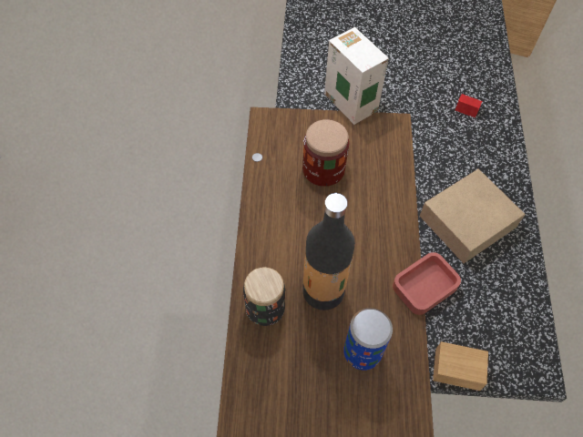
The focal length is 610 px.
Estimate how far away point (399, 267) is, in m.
1.130
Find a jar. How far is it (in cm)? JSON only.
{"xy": [264, 296], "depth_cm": 98.6}
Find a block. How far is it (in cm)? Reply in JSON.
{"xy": [468, 106], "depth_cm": 130.0}
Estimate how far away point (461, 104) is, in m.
1.305
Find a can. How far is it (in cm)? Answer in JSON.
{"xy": [367, 338], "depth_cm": 93.1}
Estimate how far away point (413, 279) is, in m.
1.113
